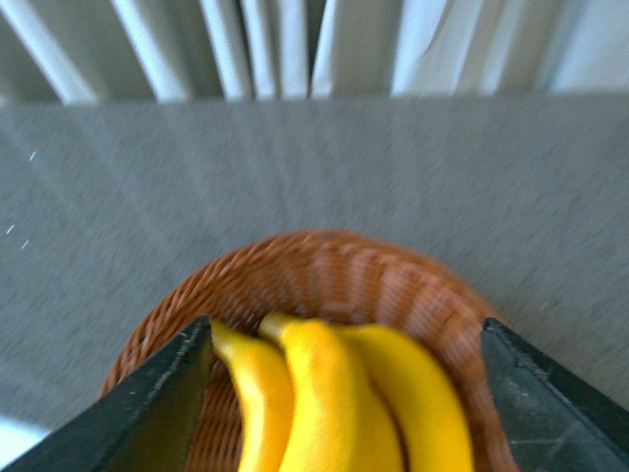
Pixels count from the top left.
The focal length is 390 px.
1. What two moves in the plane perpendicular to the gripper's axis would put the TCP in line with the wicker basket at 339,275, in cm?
1 centimetre to the right, 9 centimetres down.
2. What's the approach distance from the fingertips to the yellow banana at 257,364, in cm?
9 centimetres.
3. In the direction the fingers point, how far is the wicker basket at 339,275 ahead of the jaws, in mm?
150 millimetres.
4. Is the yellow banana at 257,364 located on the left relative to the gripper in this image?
Yes.
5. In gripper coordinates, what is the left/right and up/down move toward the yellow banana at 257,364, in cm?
It's 4 centimetres left and 11 centimetres down in the gripper's frame.
